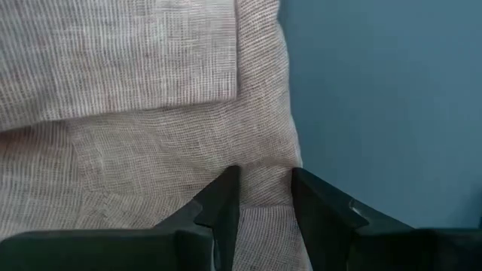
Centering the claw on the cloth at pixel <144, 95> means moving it 0.047 m left and 0.039 m up.
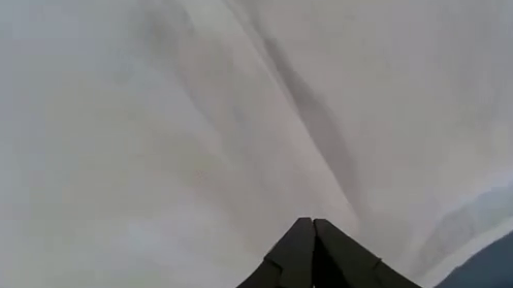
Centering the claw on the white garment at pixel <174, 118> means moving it 0.056 m left and 0.027 m up.
